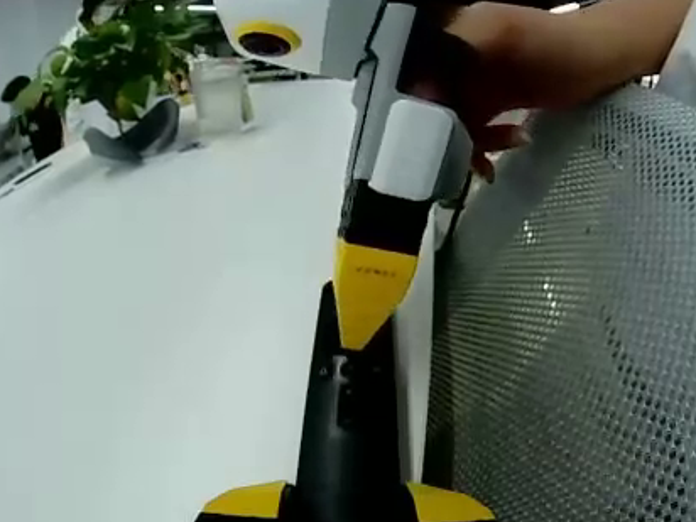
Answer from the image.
<question>Where in the image do you see a broad white table, and how far from the camera (in millimeters)? Format: JSON</question>
<answer>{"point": [80, 379], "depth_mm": 159}</answer>
<question>How far into the scene is the potted plant @ 122,58, counting from the camera? Report lengths in millimeters. Format: JSON</question>
<answer>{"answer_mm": 437}</answer>
